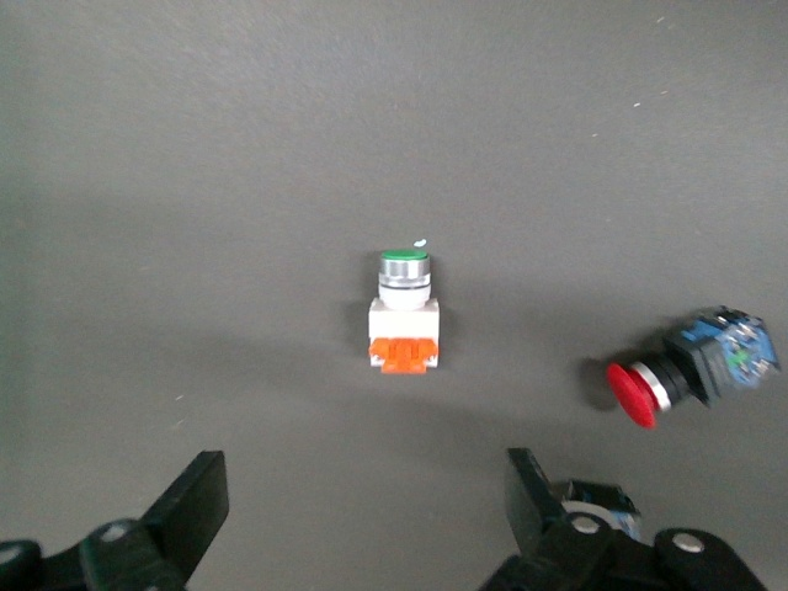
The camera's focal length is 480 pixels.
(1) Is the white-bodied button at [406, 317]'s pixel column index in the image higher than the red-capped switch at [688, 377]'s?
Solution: no
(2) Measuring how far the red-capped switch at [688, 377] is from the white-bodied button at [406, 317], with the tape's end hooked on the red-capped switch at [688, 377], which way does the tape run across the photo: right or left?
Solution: left
